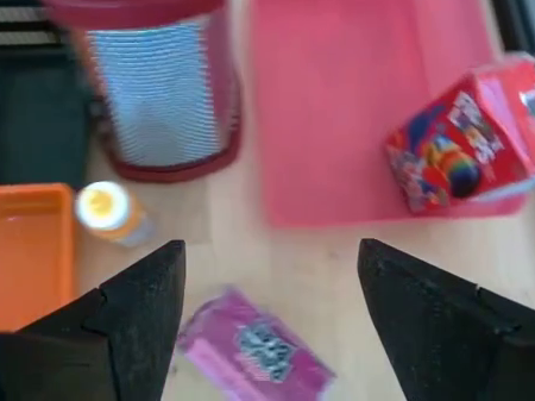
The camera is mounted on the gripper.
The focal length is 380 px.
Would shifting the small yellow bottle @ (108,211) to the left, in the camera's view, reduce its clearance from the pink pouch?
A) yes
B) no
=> B) no
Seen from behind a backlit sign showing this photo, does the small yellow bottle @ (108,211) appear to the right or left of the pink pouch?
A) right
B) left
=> A) right
